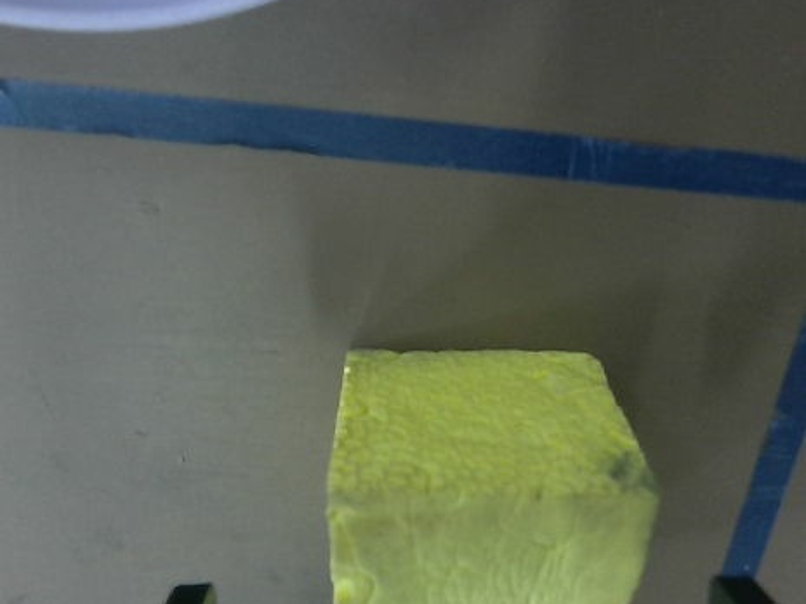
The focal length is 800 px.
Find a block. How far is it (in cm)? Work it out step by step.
Pixel: (490, 486)
Endpoints: (330, 537), (648, 539)
Apparent size = √((648 - 330)² + (539 - 537)²) = 318 px
Physical size ≈ 5.6 cm
Distance from the camera = focal length × physical size / apparent size = 800 × 5.6 / 318 = 14.1 cm
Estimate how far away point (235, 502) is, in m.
0.21
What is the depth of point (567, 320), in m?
0.19
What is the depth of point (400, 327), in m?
0.19
